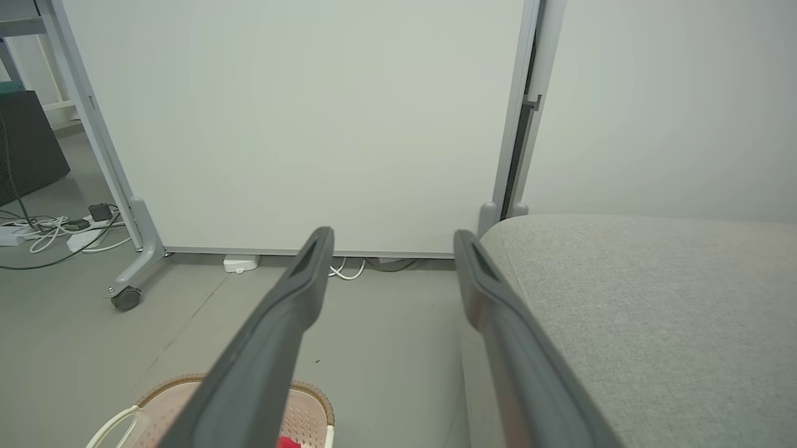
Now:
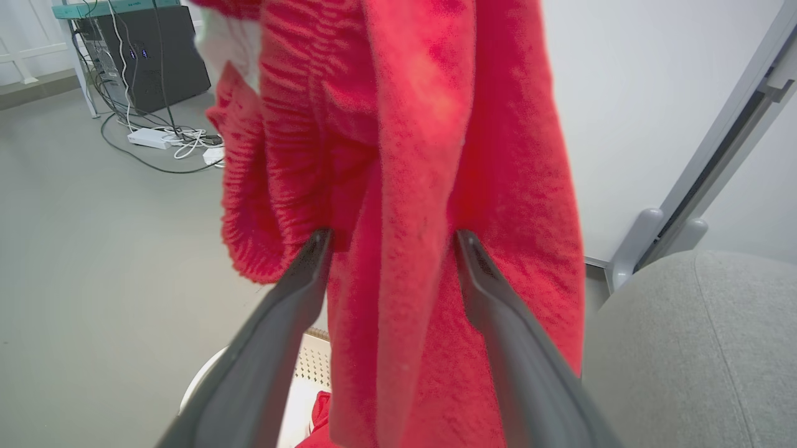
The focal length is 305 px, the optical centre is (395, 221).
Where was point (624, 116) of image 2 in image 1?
[445, 138]
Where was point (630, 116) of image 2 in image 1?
[448, 137]
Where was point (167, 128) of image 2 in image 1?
[18, 222]
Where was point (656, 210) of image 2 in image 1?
[490, 203]
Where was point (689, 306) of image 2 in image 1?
[496, 256]
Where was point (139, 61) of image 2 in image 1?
out of view
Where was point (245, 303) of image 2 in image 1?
[137, 382]
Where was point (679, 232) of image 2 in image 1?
[512, 216]
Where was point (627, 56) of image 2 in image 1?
[433, 96]
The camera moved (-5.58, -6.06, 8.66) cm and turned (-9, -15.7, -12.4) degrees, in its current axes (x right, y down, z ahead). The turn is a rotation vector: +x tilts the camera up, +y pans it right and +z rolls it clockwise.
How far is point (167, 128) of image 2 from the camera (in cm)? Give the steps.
Match in image 1: (18, 222)
Lens distortion: too large to triangulate
Depth ≈ 136.1 cm
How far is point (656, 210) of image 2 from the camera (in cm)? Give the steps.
Match in image 1: (490, 203)
Lens distortion: too large to triangulate
Depth ≈ 57.6 cm
